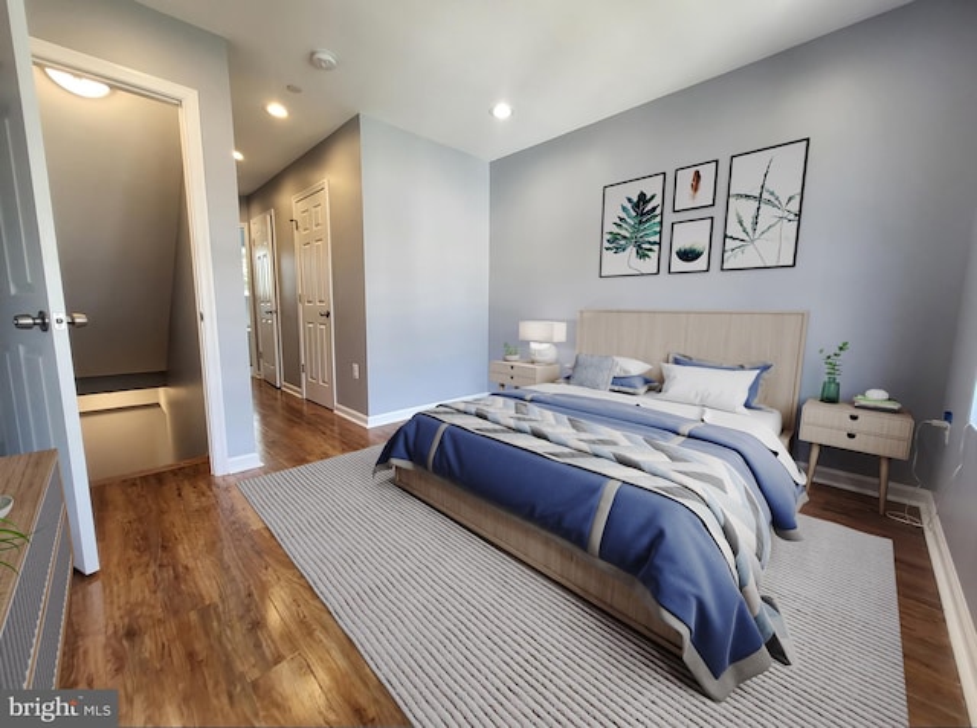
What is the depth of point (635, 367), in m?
3.008
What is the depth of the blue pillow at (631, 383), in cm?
283.2
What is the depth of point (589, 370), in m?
2.874
